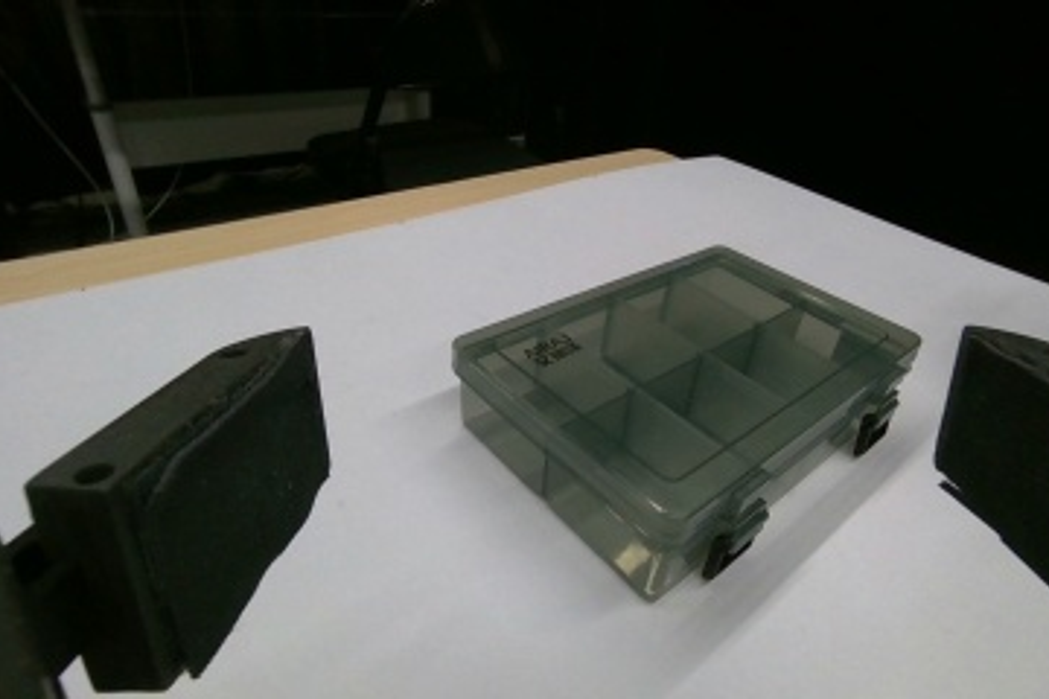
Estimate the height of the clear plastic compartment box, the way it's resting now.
5.1cm
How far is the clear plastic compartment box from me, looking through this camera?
26.5cm
